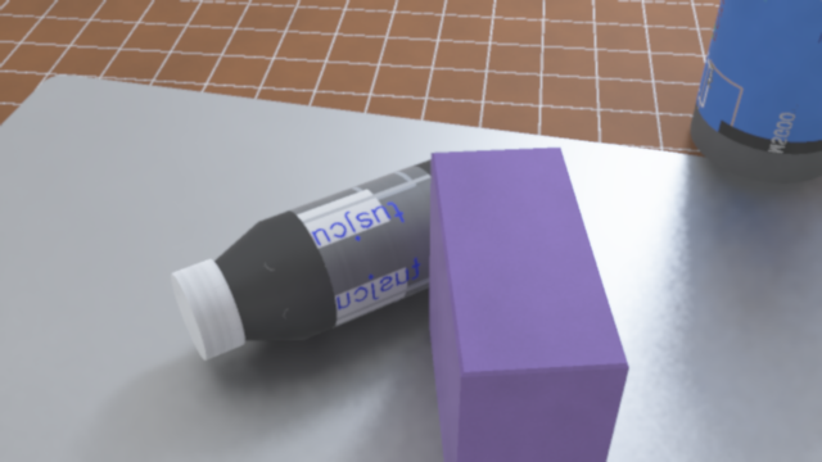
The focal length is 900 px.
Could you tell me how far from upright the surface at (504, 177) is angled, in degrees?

90 deg

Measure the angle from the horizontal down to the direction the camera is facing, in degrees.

42 deg

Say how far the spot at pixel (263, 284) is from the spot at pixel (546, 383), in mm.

110 mm

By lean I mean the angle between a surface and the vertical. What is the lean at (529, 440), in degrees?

0 deg

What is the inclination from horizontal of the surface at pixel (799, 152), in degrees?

89 deg

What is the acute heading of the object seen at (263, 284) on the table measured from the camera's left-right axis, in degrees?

30 deg

